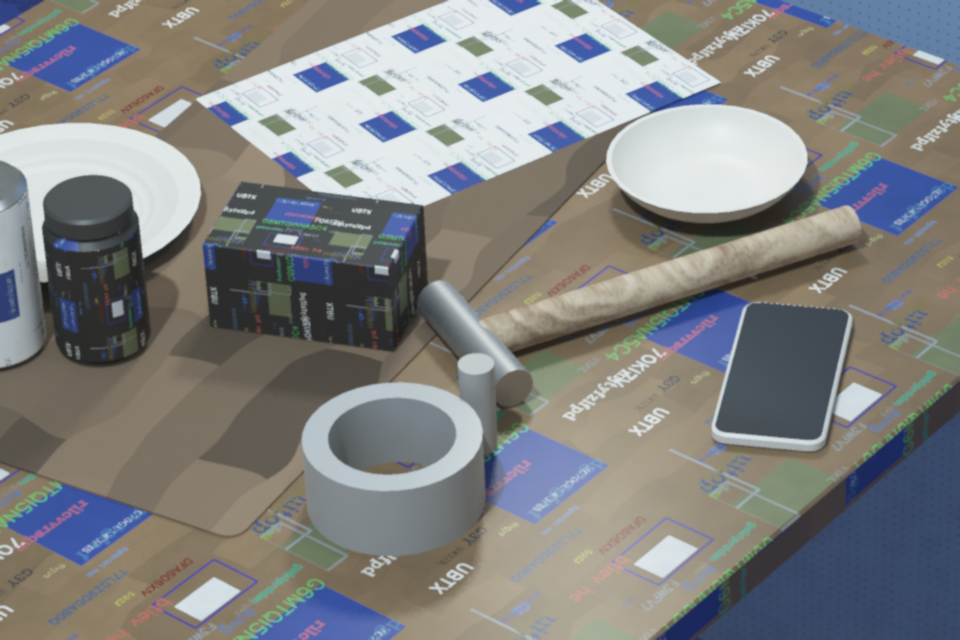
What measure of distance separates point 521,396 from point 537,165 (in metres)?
0.270

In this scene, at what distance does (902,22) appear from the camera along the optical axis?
288.3 cm

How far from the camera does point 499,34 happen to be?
272.8 centimetres

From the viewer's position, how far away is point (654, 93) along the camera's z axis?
8.710 ft

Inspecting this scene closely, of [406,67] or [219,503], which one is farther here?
[406,67]

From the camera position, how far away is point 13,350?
240.6 centimetres

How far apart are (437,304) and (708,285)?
17.5 cm

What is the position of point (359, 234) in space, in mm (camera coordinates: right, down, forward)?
(-75, -54, 2410)

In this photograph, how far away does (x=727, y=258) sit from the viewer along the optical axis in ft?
8.023

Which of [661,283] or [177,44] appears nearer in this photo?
[661,283]

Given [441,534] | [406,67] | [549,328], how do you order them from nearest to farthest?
[441,534]
[549,328]
[406,67]

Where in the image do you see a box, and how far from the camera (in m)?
(316, 266), 2.393 m

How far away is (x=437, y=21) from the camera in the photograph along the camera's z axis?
274.6 cm

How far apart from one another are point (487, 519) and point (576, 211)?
33.2cm

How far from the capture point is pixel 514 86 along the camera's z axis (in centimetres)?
266.9

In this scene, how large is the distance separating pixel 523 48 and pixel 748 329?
0.386m

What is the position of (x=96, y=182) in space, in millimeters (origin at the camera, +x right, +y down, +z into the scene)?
(-238, -85, 2387)

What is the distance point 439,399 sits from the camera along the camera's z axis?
7.523ft
